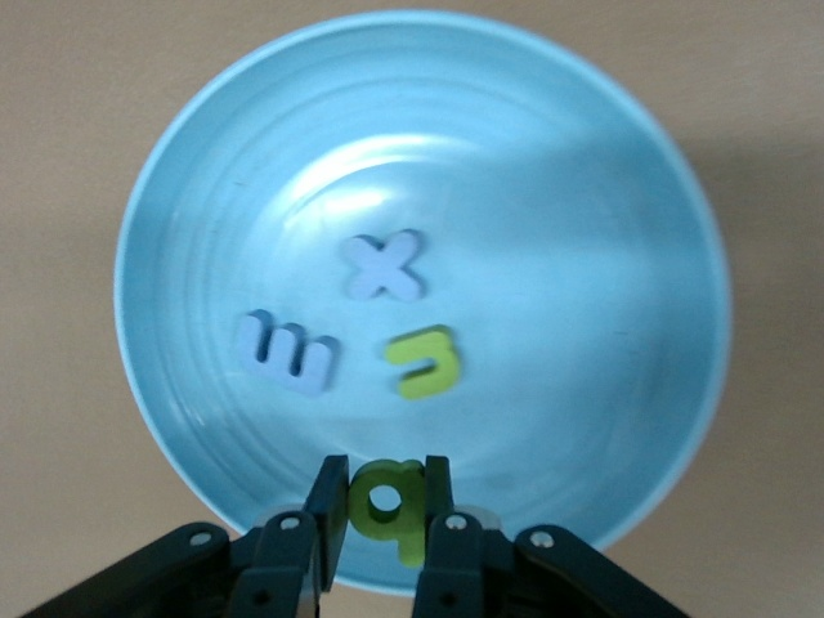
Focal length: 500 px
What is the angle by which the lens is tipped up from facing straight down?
Roughly 18 deg.

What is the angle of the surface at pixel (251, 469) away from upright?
Roughly 51 deg.

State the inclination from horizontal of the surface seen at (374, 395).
Roughly 1 deg.

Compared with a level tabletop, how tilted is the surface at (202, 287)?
Roughly 24 deg.

